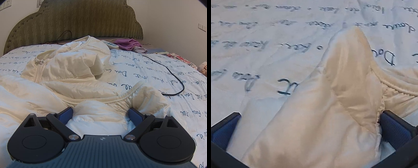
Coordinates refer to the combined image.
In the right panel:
Q1. Estimate the true distance between the surface at (x=256, y=58) and the surface at (x=232, y=33). (in millimeters) Roughly is fine.
A1. 92 mm

Q2. How far apart are the surface at (x=265, y=68) and the surface at (x=248, y=77) in real space, point to point, in millimeters? Roughly is fine.
A2. 23 mm

Q3. I need the actual distance from the surface at (x=377, y=42) to the surface at (x=250, y=73), not the on-screen one. (in millimeters) Roughly is fine.
A3. 154 mm

Q4. Say which is more distant from the camera: the surface at (x=232, y=33) or the surface at (x=250, y=73).
A4. the surface at (x=232, y=33)

